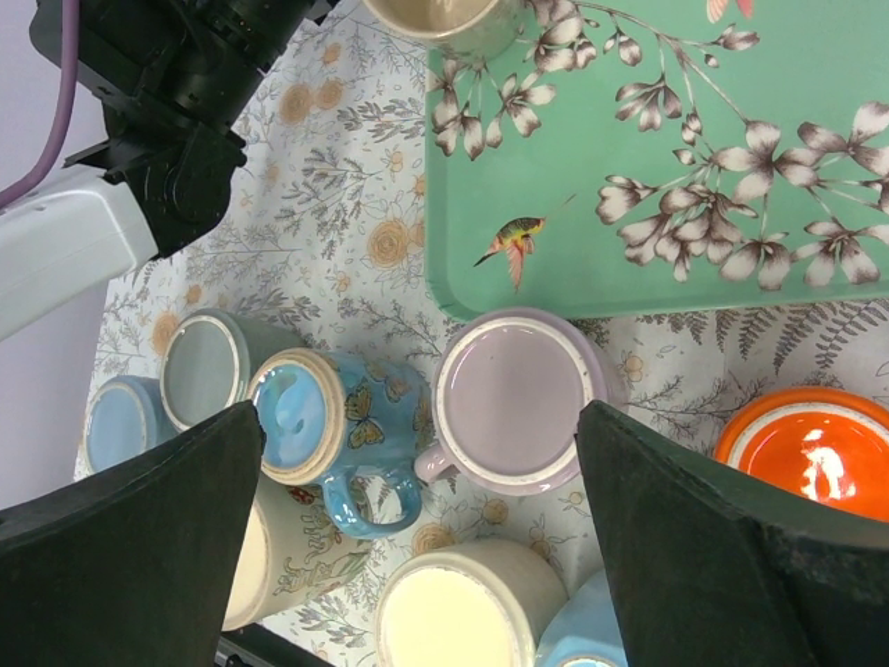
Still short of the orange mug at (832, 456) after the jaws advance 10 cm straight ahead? no
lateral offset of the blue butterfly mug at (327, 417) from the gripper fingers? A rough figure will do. left 5 cm
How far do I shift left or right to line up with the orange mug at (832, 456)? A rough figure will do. right 17 cm
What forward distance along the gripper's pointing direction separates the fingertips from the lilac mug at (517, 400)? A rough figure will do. 10 cm
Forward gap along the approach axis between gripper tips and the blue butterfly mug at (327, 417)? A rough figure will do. 11 cm
